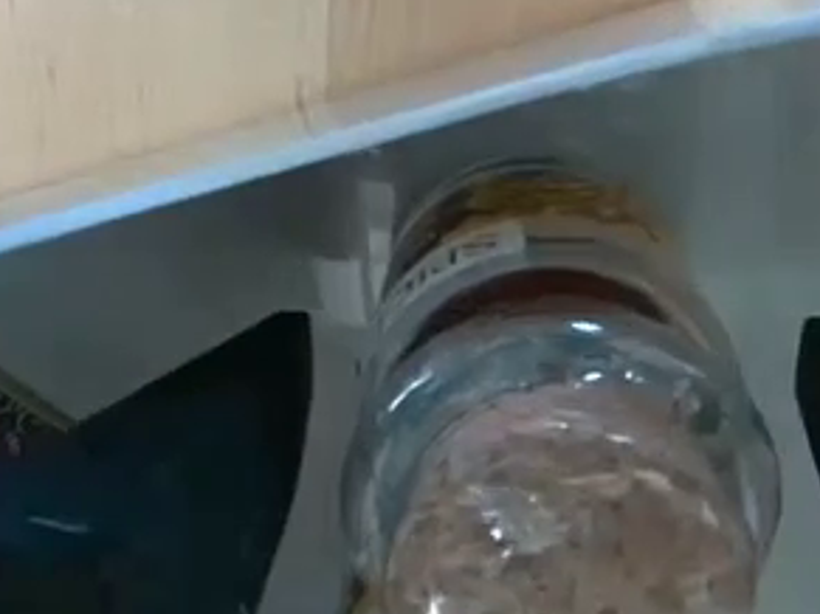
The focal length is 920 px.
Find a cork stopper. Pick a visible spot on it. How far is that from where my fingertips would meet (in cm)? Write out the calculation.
Where the fingertips would meet: at (552, 354), depth ≈ 11.0 cm
Cork stopper: at (576, 561), depth ≈ 7.3 cm
Ahead = object depth - fingertip depth = 7.3 - 11.0 = -3.7 cm
Right of the fingertips ≈ -0.1 cm
Down from the fingertips ≈ 1.0 cm
Total distance = √(ahead² + right² + down²) = √((-3.7)² + (-0.1)² + 1.0²) = 3.8 cm
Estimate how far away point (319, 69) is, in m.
0.117
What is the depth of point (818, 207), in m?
0.123
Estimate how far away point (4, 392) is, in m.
0.124
